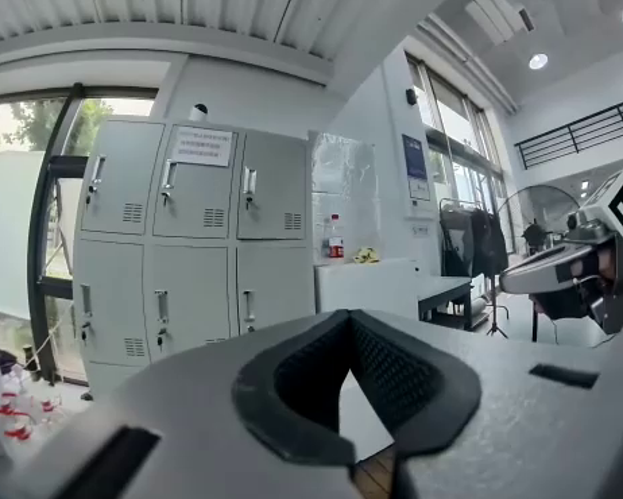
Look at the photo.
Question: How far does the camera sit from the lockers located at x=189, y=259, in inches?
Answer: 27.0

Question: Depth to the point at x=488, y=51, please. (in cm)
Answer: 208.9

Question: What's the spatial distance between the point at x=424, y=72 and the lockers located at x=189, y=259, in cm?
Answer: 439.8

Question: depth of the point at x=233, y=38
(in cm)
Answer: 101.3

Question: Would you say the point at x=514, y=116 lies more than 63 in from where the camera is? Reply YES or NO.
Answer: YES

